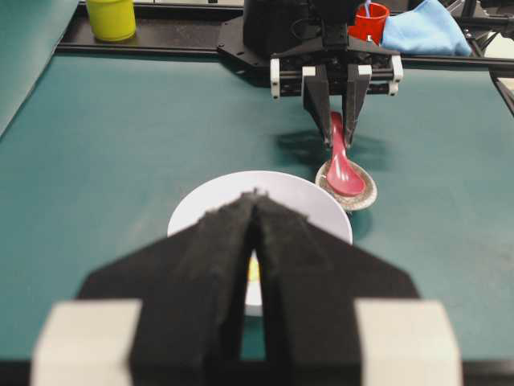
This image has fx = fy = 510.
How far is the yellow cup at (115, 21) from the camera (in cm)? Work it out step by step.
Real size ≈ 7.0 cm
Endpoints: (90, 21), (135, 21)
Size in pixels = 135 - 90 = 45 px
Distance = focal length * real size / size in pixels = 510 * 7.0 / 45 = 79.3 cm
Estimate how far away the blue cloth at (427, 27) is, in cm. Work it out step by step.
Real size ≈ 12.5 cm
Endpoints: (384, 26), (460, 28)
Size in pixels = sqrt((460 - 384)^2 + (28 - 26)^2) = 76 px
Distance = focal length * real size / size in pixels = 510 * 12.5 / 76 = 83.9 cm
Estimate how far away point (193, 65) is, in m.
0.760
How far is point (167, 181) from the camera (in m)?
0.557
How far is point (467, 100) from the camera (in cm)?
69.3
